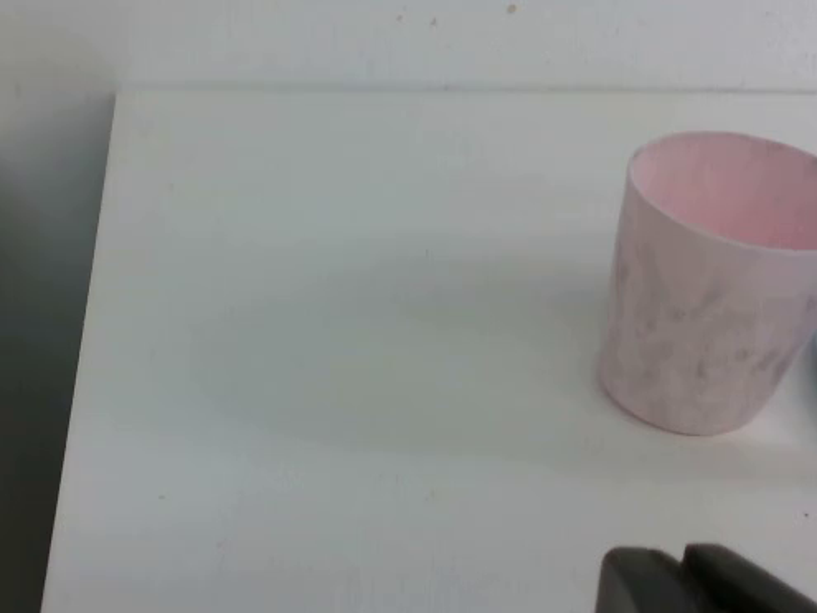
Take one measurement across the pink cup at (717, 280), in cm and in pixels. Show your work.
True span ≈ 10.5 cm
Edges: (696, 436), (737, 134)
Span in the image = √((737 − 696)² + (436 − 134)²) = 305 px
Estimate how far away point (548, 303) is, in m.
0.417
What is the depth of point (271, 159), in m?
0.505
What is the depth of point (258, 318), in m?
0.401
